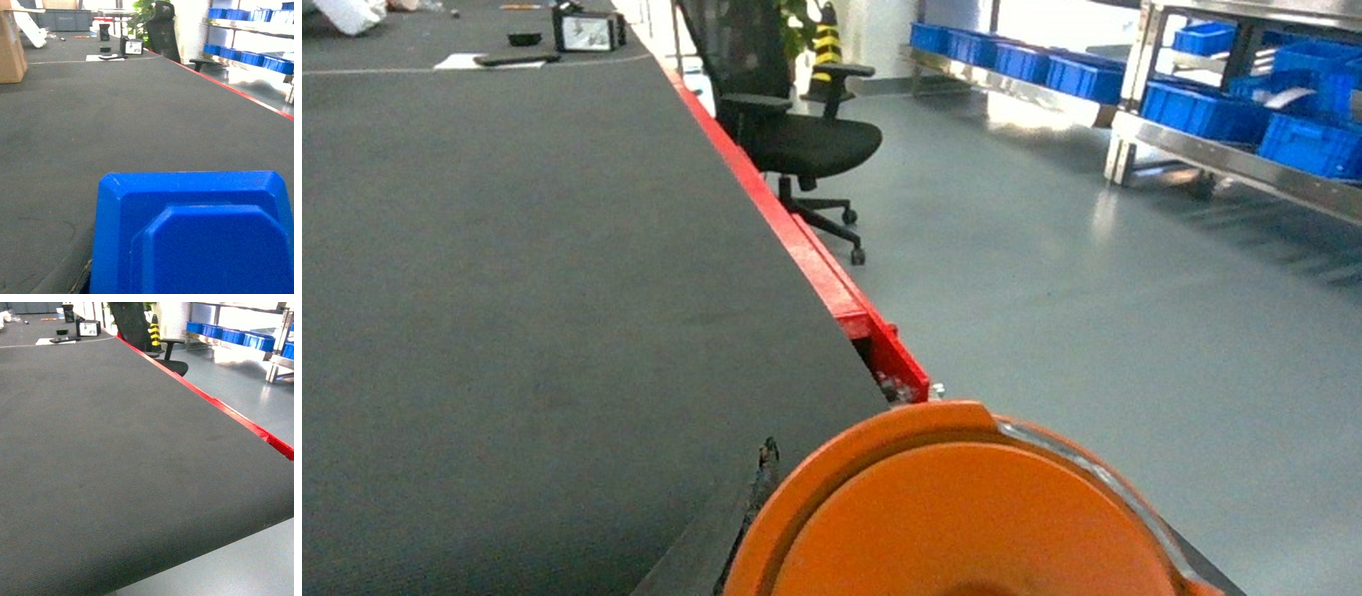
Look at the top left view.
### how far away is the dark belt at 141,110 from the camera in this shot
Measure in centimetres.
77.1 centimetres.

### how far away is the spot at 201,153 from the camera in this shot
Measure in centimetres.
54.5 centimetres.

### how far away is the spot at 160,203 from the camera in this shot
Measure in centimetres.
6.3 centimetres.

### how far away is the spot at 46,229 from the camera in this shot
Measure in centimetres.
35.7 centimetres.

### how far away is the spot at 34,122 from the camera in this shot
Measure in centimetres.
68.6 centimetres.

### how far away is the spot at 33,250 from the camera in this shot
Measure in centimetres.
32.7 centimetres.

